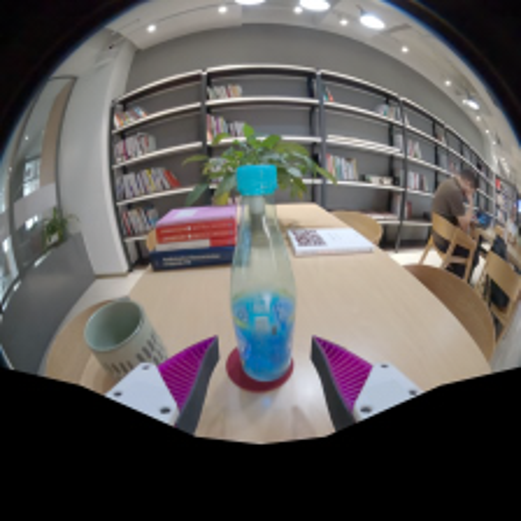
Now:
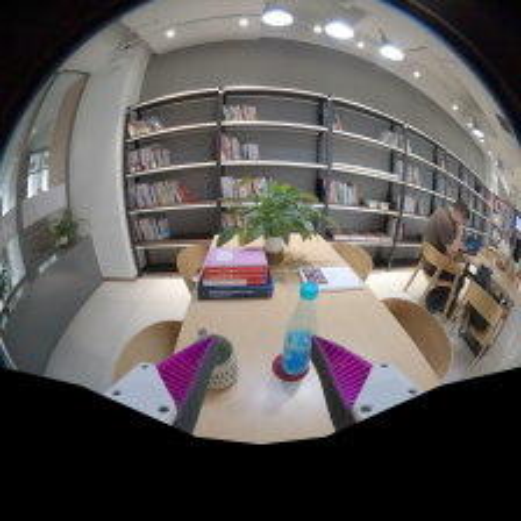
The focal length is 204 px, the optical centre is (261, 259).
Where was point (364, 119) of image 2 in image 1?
[356, 94]
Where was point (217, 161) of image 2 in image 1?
[203, 141]
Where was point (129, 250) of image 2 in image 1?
[118, 242]
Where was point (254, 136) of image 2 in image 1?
[242, 115]
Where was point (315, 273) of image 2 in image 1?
[308, 234]
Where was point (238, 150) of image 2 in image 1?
[225, 128]
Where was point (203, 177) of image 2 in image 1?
[191, 161]
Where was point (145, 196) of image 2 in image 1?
[132, 186]
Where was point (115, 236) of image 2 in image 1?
[103, 229]
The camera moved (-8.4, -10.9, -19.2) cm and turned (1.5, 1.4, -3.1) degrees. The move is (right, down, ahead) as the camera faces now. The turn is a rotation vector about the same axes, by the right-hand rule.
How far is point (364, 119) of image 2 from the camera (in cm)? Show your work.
Same point in image 1: (356, 94)
Lens distortion: too large to triangulate
Depth ≈ 182.4 cm
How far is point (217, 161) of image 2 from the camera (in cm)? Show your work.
Same point in image 1: (203, 141)
Lens distortion: too large to triangulate
Depth ≈ 174.1 cm
